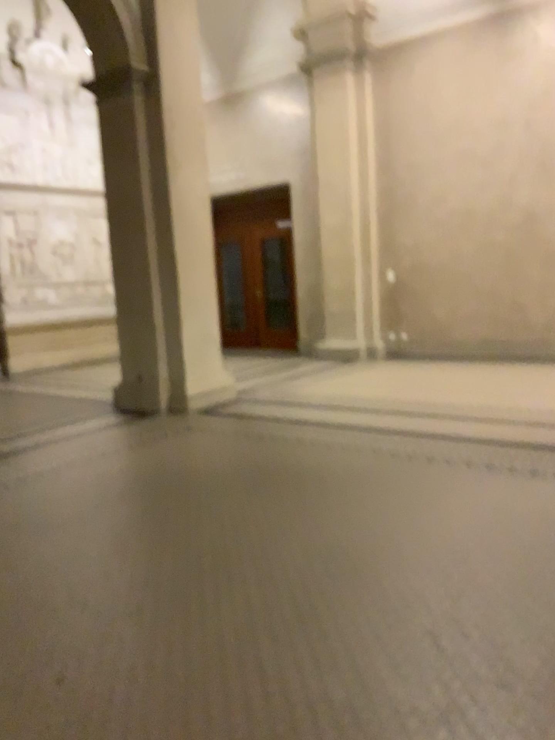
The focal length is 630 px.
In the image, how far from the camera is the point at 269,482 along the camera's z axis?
3.62m

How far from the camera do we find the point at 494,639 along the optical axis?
1.97 m

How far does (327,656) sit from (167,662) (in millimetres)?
492

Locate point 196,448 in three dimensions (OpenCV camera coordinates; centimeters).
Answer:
(-57, 61, 447)

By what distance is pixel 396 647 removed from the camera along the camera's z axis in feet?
6.40

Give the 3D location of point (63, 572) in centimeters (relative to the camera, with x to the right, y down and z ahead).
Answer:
(-89, 88, 263)

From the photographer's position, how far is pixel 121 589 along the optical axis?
2439mm

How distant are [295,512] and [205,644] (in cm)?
118

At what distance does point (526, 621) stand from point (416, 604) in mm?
357

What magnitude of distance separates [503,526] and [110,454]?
276 centimetres

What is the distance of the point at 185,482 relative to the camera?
3.71 metres

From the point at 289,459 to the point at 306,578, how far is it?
5.35 feet

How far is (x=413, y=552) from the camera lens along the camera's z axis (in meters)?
2.61

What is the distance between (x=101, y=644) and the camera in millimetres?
2070

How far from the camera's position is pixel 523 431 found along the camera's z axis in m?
4.29

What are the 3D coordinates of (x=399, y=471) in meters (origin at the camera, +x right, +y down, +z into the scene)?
(0.72, 0.64, 3.68)

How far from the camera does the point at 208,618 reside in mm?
2184
